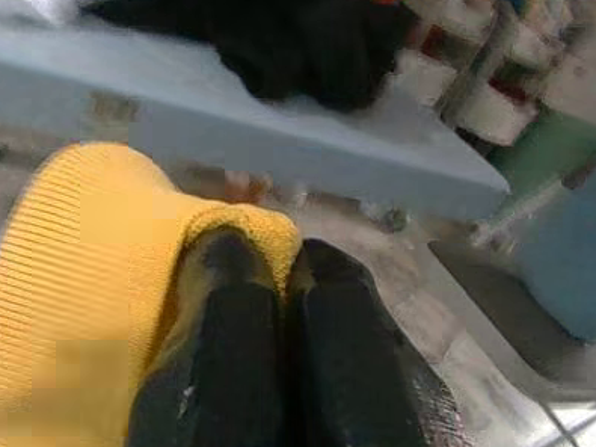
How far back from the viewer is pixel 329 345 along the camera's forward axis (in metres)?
0.066

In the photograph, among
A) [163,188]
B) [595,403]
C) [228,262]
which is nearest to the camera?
[228,262]

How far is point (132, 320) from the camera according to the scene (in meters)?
0.090

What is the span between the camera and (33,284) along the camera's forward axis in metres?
0.093

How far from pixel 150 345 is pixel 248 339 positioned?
0.100 feet

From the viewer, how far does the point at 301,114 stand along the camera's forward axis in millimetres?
458

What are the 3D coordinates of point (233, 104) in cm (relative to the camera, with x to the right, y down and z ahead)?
(-4.4, -8.0, 41.6)

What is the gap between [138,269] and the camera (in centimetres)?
9.1

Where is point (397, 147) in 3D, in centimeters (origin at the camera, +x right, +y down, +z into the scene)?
(7.8, -6.0, 50.0)

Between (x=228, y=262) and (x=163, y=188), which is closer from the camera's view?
(x=228, y=262)

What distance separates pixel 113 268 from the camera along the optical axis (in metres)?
0.092

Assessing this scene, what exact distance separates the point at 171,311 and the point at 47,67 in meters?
0.300

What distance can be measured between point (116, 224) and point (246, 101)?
0.347 m

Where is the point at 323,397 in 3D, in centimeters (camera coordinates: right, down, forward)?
(0.2, 1.7, 6.2)

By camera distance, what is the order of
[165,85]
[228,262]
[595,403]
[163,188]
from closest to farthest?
[228,262]
[163,188]
[165,85]
[595,403]

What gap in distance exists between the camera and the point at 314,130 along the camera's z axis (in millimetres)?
446

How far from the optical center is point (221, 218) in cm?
9.3

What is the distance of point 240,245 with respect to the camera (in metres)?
0.084

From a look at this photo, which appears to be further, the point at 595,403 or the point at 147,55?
the point at 595,403

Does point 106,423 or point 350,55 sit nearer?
point 106,423

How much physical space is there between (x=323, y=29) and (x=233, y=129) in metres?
0.113
